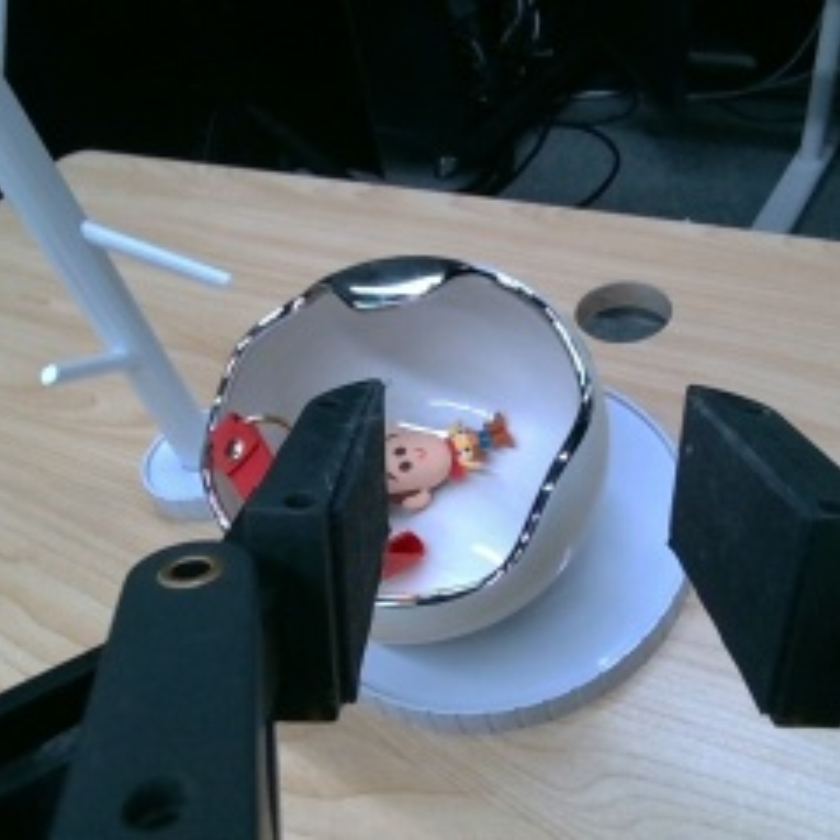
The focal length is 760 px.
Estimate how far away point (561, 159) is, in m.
1.729
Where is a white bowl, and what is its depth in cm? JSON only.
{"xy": [428, 323], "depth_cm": 30.2}
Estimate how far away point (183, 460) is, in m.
0.353
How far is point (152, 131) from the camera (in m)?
1.427
